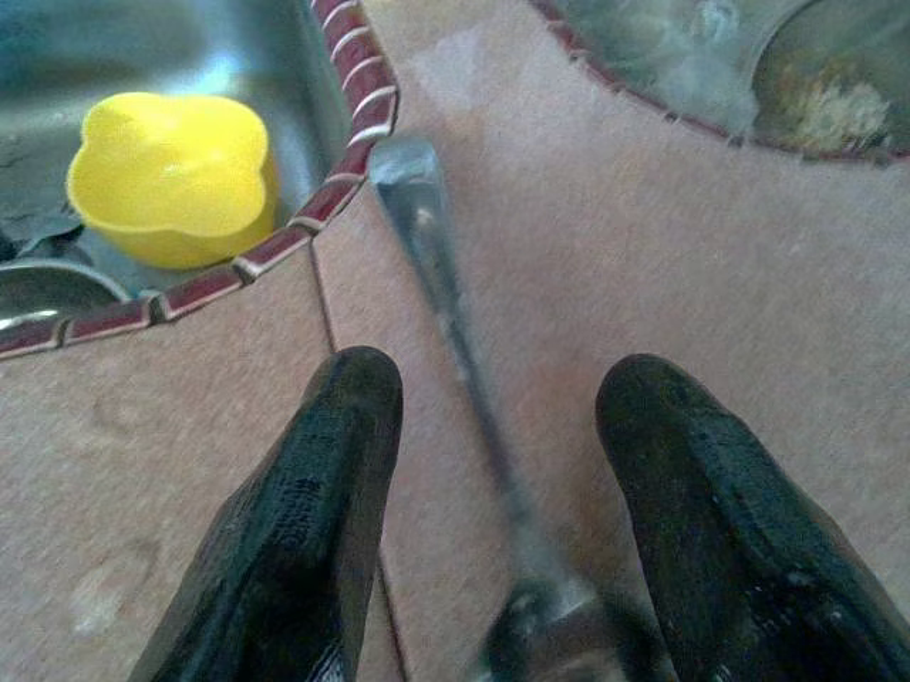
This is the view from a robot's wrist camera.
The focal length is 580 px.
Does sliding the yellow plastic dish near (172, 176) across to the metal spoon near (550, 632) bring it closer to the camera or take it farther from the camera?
closer
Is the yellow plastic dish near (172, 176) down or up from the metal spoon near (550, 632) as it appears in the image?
up
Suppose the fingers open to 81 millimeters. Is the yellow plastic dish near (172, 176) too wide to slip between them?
yes
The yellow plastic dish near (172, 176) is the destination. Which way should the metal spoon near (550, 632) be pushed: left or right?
left
